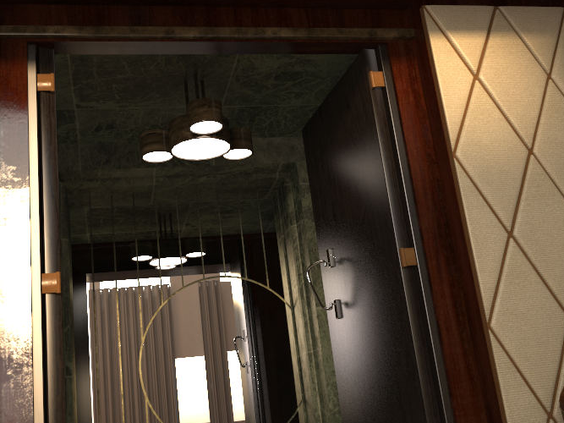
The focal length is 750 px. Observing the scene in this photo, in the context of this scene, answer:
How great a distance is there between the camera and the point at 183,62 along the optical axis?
128 inches

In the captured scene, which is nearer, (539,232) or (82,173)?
(539,232)

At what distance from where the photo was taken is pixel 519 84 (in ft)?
8.84

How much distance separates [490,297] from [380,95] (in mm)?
849

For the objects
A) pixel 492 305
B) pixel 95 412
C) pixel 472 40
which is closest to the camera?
pixel 492 305

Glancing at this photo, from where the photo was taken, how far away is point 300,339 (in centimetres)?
412

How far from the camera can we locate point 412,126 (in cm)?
270

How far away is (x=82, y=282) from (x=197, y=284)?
62 cm

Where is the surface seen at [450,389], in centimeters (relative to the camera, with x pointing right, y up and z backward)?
(55, -58, -244)

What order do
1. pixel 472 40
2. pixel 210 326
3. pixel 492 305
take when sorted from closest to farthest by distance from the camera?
pixel 492 305 → pixel 472 40 → pixel 210 326

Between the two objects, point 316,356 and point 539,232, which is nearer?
point 539,232

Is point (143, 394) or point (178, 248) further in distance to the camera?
point (178, 248)

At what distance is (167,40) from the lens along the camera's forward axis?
260 cm

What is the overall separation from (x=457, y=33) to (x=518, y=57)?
246 mm

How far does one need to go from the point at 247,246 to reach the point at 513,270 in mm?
2079

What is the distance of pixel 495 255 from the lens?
8.11 ft

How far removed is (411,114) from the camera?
8.92 ft

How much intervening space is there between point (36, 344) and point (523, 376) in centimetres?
150

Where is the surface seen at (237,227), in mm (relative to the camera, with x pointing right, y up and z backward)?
(-258, -94, -4331)

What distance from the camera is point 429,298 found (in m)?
2.54

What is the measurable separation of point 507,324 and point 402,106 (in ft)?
2.82

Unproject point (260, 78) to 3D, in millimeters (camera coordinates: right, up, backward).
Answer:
(-102, 620, -3477)

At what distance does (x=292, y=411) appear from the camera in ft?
13.4
